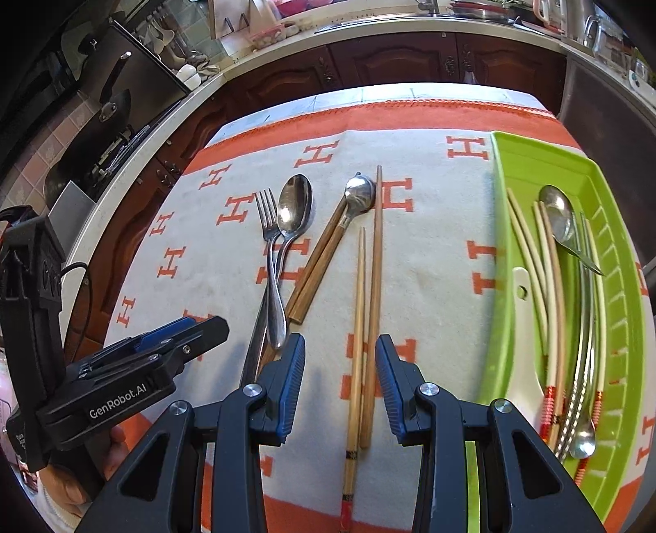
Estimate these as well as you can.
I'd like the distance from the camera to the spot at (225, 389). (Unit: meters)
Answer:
Roughly 0.174 m from the viewpoint.
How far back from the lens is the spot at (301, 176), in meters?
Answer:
0.225 m, roughly.
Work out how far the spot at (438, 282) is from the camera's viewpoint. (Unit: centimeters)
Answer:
It's roughly 16.8 cm from the lens.
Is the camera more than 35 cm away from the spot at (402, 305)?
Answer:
Nope
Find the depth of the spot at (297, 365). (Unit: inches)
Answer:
The depth is 4.0 in.
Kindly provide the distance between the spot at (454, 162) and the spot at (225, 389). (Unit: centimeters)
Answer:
That's roughly 29.7 cm.
